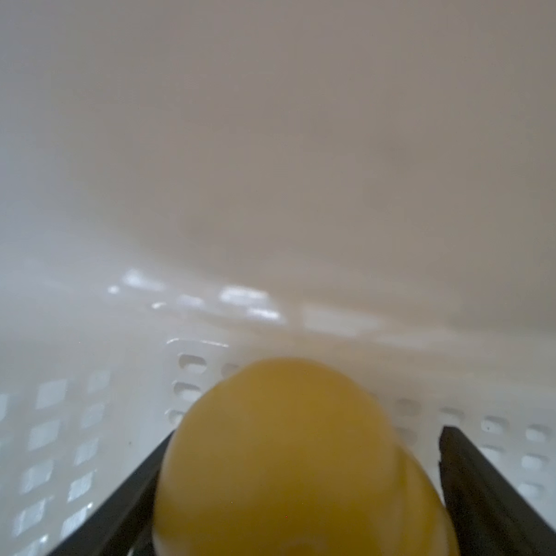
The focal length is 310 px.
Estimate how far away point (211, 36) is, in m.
0.122
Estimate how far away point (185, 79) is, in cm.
12.2
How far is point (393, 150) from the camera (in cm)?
11.9
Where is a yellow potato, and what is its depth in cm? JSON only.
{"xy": [289, 471], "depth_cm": 6.1}
